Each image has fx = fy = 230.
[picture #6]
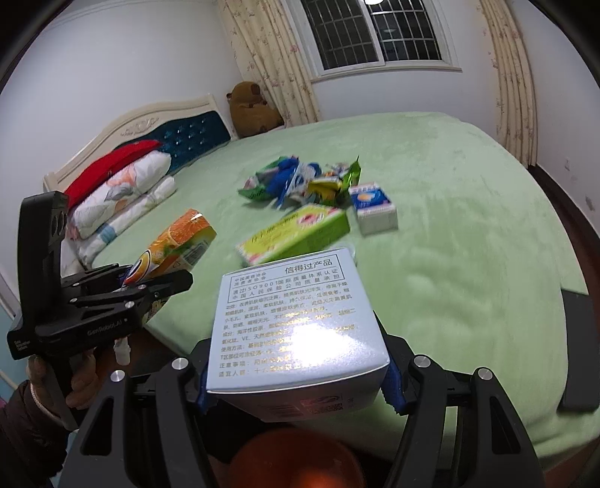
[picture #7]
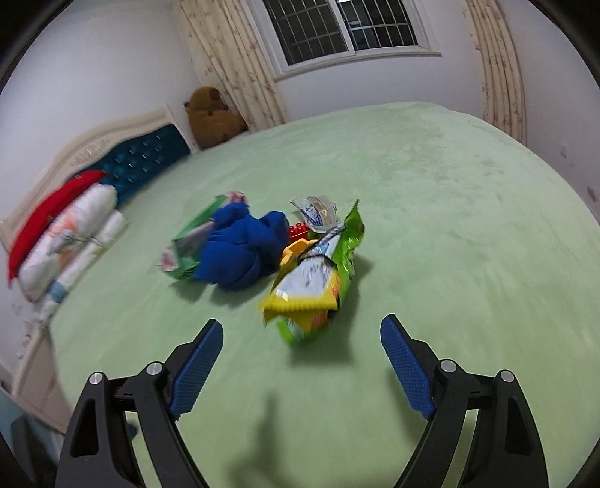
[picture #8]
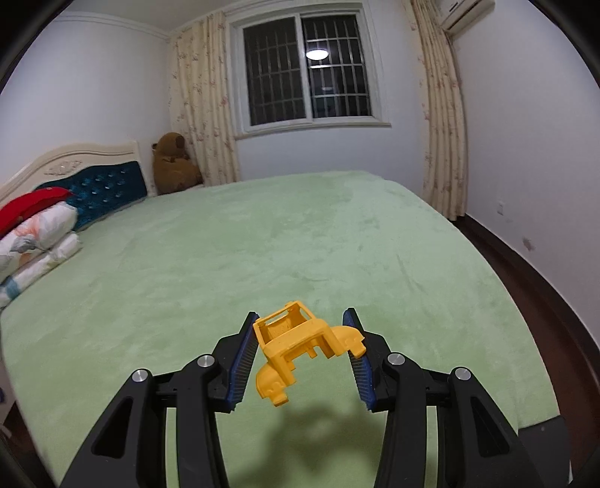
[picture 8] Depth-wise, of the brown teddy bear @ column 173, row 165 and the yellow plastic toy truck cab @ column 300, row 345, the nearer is the yellow plastic toy truck cab.
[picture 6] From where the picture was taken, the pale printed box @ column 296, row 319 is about 7.8 centimetres away.
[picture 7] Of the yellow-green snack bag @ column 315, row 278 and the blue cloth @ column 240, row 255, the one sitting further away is the blue cloth.
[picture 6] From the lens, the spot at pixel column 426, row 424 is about 4.2 centimetres away.
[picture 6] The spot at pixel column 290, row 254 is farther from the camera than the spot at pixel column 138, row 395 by 23.1 centimetres.
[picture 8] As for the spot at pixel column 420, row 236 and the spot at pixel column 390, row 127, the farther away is the spot at pixel column 390, row 127.
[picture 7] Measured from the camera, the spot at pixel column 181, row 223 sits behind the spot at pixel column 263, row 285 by 27.4 centimetres.
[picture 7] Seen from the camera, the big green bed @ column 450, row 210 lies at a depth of 24.4 centimetres.
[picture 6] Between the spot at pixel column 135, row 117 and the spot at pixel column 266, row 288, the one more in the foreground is the spot at pixel column 266, row 288.
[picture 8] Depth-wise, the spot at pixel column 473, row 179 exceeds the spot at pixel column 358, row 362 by 147.6 centimetres.
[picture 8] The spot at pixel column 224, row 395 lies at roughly 6.7 centimetres from the camera.
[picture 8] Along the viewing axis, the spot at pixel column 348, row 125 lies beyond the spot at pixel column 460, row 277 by 157.9 centimetres.
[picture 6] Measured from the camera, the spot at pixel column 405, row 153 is 53.5 centimetres away.
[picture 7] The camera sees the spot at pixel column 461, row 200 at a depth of 25.1 centimetres.
